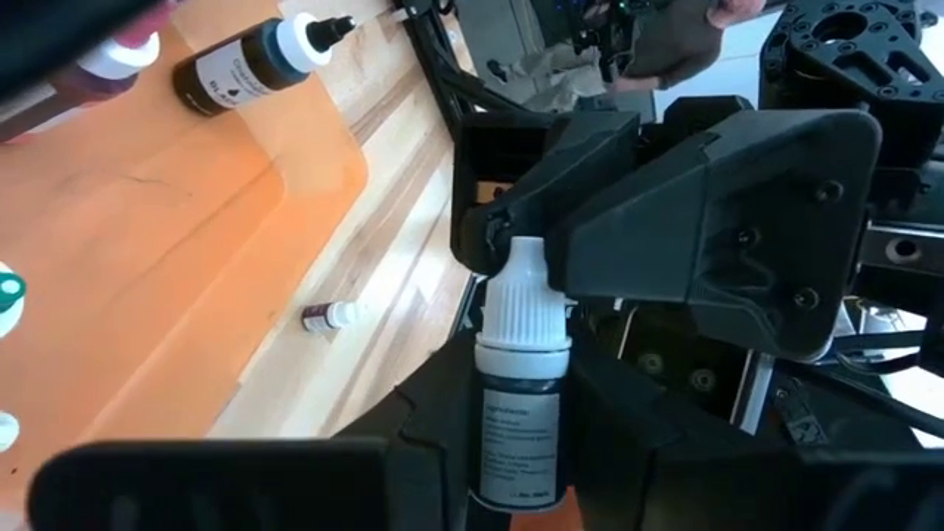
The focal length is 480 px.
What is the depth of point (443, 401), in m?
0.071
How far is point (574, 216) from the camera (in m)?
0.088
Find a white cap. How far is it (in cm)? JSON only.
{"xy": [525, 309], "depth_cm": 8.7}
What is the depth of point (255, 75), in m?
0.263
